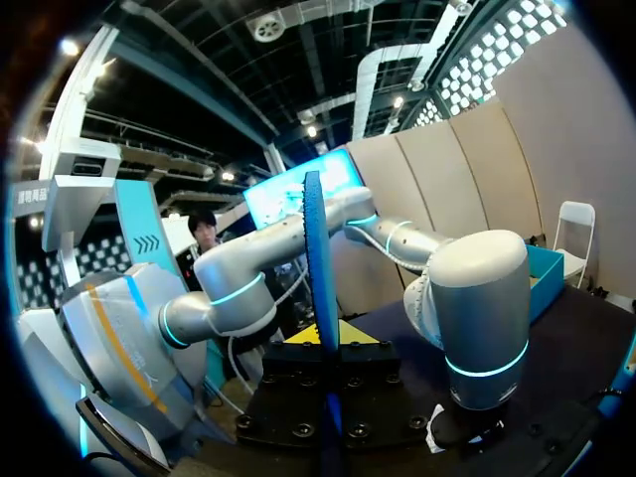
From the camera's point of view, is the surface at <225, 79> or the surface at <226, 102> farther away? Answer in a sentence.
Comparing the surface at <226, 102> with the surface at <225, 79>, the object at greater depth is the surface at <226, 102>.

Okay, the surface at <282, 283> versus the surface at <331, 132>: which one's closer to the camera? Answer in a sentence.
Of the surface at <282, 283> and the surface at <331, 132>, the shallower in depth is the surface at <282, 283>.

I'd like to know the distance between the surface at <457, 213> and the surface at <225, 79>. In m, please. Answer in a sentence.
The distance of the surface at <457, 213> from the surface at <225, 79> is about 4.42 m.

